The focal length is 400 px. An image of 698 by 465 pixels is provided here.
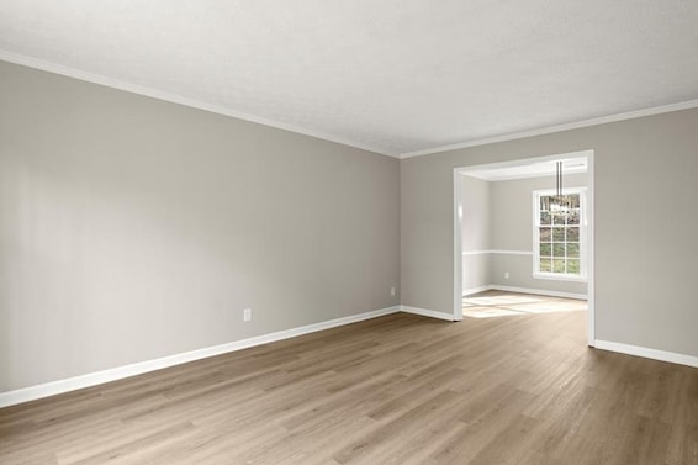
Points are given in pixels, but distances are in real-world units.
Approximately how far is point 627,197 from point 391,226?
3066 mm

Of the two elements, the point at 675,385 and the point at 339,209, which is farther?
the point at 339,209

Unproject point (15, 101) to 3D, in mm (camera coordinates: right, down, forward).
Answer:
(-2456, -964, 2933)

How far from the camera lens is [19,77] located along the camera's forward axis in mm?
2952

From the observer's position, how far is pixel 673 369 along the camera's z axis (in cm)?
370

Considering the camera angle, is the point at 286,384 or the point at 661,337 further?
the point at 661,337

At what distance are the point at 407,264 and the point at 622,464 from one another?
4.20 meters

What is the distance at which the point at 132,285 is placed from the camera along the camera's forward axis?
3520mm

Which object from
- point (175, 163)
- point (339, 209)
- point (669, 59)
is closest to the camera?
point (669, 59)

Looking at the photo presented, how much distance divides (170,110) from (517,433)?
3.89 metres

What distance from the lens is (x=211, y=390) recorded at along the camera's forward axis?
10.6 feet

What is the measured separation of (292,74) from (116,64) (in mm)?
1355

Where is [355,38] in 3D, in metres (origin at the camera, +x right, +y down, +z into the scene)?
(0.05, -1.28, 2.61)

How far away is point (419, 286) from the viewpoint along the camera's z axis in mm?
6132

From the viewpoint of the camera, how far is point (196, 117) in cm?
395

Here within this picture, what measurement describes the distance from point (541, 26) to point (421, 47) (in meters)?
0.75

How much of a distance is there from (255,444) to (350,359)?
5.48 ft

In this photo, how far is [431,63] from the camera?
297cm

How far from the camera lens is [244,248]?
14.2 feet

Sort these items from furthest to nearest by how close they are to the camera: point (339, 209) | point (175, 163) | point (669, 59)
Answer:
point (339, 209) → point (175, 163) → point (669, 59)

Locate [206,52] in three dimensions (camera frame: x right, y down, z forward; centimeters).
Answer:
(-103, -130, 286)

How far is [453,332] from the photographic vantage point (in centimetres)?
509

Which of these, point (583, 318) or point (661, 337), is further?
point (583, 318)
